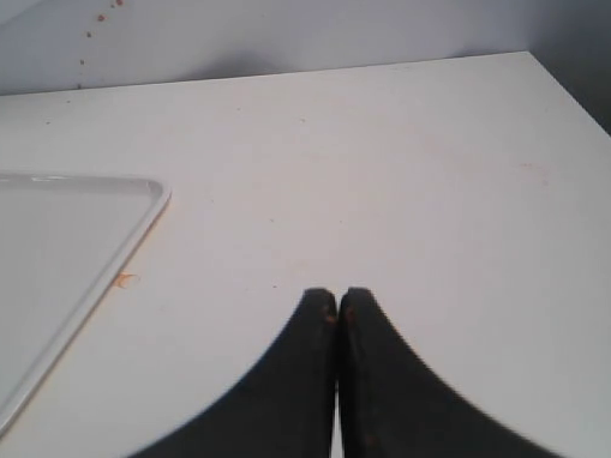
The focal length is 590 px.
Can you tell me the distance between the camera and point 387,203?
18.06 inches

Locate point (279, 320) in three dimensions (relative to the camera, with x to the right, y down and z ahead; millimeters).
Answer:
(-16, 56, 368)

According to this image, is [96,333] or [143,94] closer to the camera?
[96,333]

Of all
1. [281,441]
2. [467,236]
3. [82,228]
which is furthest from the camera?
[82,228]

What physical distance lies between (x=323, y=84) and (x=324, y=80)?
0.45 inches

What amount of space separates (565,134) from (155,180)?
0.363 metres

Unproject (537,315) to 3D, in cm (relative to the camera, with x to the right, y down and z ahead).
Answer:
(13.8, 5.2, 35.1)

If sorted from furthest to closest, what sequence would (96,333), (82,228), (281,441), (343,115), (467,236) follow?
1. (343,115)
2. (82,228)
3. (467,236)
4. (96,333)
5. (281,441)

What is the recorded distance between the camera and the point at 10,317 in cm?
39.2

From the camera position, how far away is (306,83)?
66.5 cm

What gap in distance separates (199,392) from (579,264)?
0.250 metres

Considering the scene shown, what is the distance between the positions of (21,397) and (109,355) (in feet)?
0.160

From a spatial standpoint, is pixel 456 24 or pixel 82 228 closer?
pixel 82 228

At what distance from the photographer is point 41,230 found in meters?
0.466

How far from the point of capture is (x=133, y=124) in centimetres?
61.4

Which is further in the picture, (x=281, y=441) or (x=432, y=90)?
(x=432, y=90)

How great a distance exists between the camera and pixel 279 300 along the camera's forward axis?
0.382 meters

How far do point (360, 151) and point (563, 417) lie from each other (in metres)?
0.294

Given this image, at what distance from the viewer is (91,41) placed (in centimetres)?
66.8

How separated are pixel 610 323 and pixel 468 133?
243 mm

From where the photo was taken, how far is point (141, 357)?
0.354m

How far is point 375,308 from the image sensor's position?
4.15 inches

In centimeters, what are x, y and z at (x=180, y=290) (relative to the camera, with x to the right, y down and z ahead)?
(-8.2, 4.1, 39.8)
